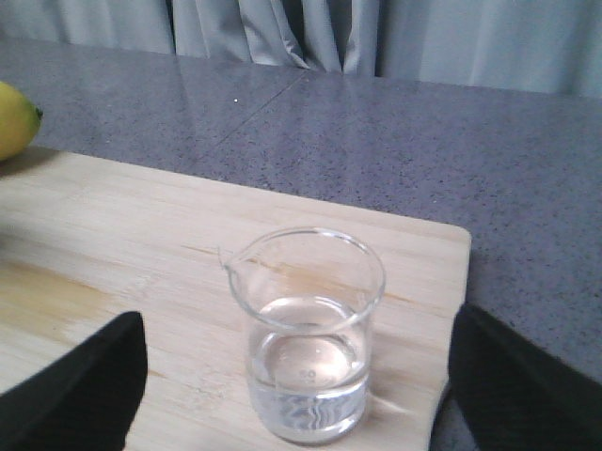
Forward distance along the gripper's axis, fingertips to the lemon at column 20, row 115?
A: 40.0 cm
B: 123.8 cm
C: 70.3 cm
D: 22.7 cm
D
left or right of the jaws: the lemon at column 20, row 115
A: left
B: right
A
In the picture from the camera on the wrist, what's the up/down difference between the lemon at column 20, row 115 and the gripper's direction line?
A: up 2.3 cm
B: down 2.3 cm
A
